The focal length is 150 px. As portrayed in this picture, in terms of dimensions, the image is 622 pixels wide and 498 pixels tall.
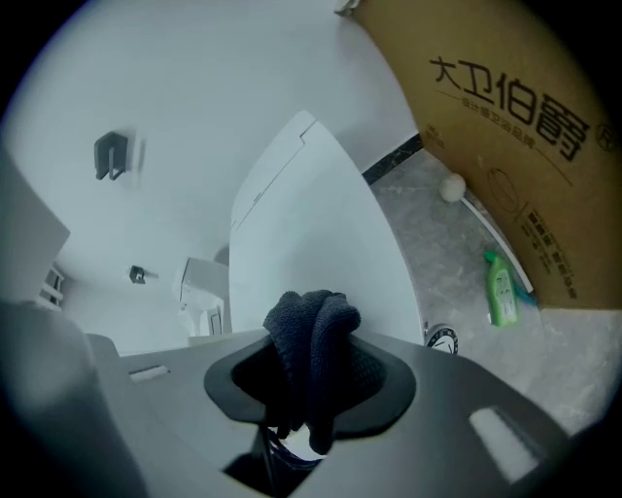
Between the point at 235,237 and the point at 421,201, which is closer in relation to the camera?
the point at 235,237

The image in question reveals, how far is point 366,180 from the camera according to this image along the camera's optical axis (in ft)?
2.173

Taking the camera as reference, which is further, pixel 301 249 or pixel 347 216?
pixel 301 249

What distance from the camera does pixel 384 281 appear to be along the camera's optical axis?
0.108 m

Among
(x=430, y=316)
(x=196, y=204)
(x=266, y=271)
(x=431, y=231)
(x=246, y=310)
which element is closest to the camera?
(x=266, y=271)

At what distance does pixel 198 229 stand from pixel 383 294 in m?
0.957

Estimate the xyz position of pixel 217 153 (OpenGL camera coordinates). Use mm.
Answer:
(-354, 375, -436)

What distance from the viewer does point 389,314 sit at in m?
0.100

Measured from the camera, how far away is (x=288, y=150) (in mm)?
287

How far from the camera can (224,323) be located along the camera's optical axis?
0.657 metres

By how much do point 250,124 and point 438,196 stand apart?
29.27 inches

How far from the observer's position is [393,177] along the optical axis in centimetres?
60.6

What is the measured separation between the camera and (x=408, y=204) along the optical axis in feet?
1.760

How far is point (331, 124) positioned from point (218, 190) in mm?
546

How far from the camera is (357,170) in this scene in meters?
0.149

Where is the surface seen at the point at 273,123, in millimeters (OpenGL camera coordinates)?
(-129, 445, -400)

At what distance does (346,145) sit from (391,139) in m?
0.206
